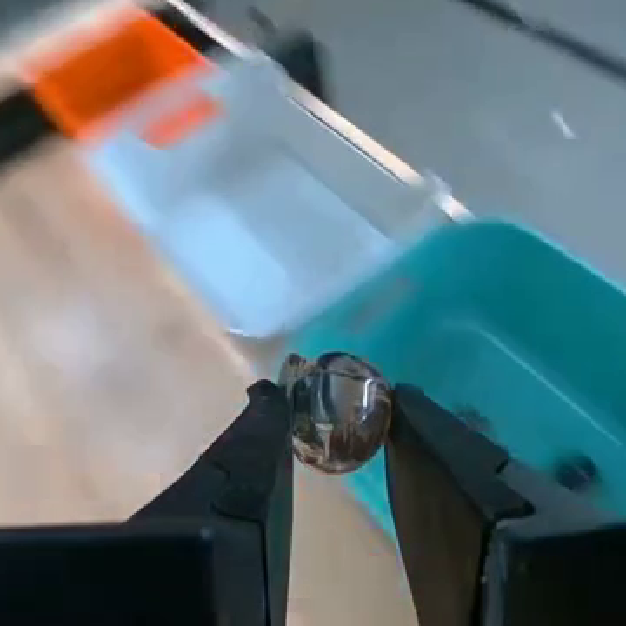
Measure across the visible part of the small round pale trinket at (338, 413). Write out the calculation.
Actual size ≈ 2.2 cm
Edge pixels: (333, 352), (343, 473)
Size in pixels = √((343 − 333)² + (473 − 352)²) = 121 px
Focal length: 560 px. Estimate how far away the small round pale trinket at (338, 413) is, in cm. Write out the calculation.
Distance from the camera = focal length × actual size / size in pixels = 560 × 2.2 / 121 = 10.2 cm
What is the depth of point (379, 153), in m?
0.368
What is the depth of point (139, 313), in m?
0.376
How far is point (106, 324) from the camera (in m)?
0.375
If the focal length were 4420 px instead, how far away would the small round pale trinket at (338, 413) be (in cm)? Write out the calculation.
Distance from the camera = focal length × actual size / size in pixels = 4420 × 2.2 / 121 = 80.4 cm
